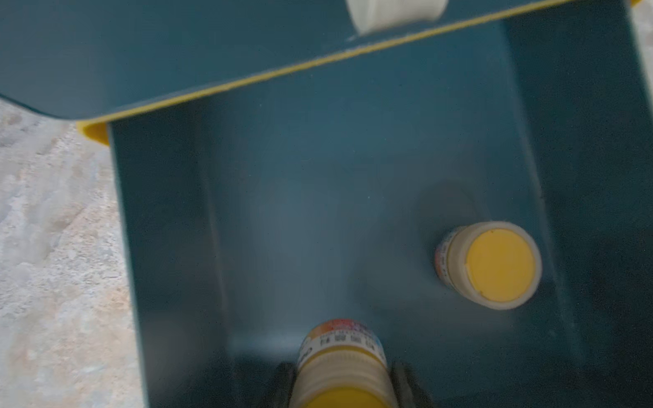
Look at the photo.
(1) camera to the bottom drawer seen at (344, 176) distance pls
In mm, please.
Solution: Looks like 157 mm.
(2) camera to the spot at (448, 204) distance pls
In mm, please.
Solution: Looks like 149 mm.
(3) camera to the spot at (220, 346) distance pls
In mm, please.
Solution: Looks like 144 mm.
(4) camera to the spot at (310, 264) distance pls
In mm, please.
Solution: Looks like 154 mm.
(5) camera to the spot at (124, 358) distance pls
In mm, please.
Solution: Looks like 160 mm.
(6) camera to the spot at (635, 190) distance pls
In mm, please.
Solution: Looks like 95 mm.
